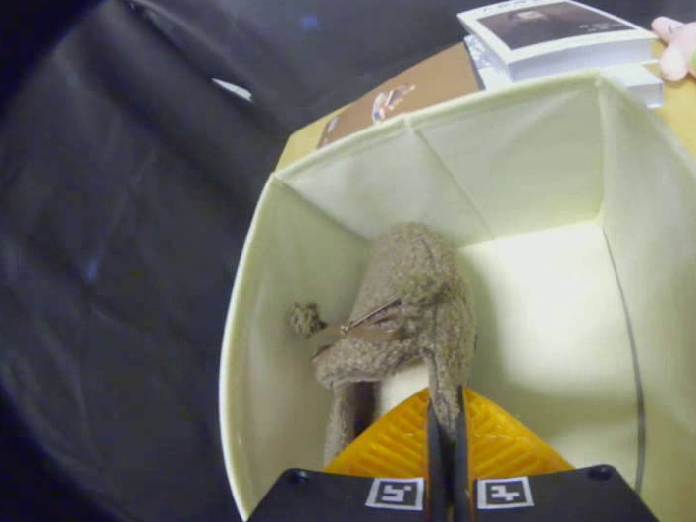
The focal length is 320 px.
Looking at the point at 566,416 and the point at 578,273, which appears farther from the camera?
the point at 578,273

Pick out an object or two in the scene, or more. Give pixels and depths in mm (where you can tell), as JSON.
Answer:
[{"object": "brown fuzzy shoe", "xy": [403, 315]}, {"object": "open storage box", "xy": [679, 315], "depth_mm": 79}]

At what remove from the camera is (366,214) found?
238mm

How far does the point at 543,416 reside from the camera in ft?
0.574

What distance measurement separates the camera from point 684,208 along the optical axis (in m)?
0.064

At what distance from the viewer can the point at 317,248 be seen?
0.780ft

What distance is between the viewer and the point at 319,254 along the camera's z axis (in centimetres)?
23.8

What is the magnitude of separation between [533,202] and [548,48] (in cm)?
18.4

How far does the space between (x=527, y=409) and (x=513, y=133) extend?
21.6 cm

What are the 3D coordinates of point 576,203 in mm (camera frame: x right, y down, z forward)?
(160, -50, 185)

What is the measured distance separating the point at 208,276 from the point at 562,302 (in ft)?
2.137

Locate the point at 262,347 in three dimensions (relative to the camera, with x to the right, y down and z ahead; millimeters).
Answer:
(-55, 58, 187)

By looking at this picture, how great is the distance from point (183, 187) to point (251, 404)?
62.4 cm

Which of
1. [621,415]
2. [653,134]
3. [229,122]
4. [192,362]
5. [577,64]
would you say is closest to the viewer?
[653,134]

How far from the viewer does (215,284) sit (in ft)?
2.181

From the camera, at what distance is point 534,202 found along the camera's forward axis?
19.6 centimetres

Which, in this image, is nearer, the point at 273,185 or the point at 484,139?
the point at 484,139

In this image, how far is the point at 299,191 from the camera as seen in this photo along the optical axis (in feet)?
0.736
